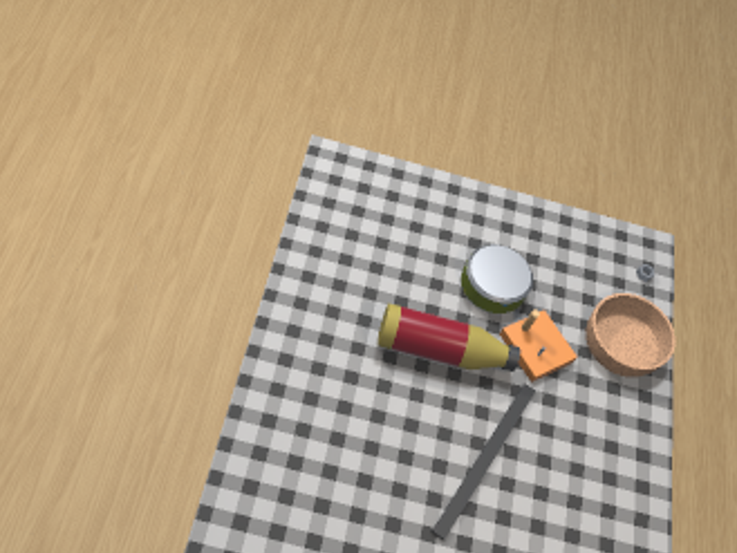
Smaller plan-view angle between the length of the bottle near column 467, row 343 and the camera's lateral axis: 10 deg
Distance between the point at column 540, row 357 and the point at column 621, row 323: 0.136 m
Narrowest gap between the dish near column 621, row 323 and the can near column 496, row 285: 0.081 m
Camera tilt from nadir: 34 deg
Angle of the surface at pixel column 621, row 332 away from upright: 90 deg
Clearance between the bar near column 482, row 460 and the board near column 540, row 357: 0.009 m
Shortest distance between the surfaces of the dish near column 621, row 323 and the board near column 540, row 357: 0.026 m
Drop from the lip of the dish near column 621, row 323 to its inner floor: 0.029 m
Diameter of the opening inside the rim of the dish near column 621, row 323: 0.098 m
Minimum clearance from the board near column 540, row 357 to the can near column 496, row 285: 0.018 m
